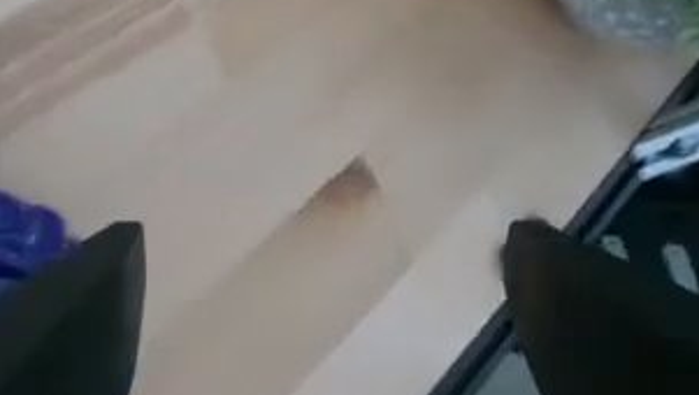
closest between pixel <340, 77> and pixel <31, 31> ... Pixel <31, 31>
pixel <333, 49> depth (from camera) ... 24.2 cm
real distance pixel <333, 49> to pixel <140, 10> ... 6.8 cm
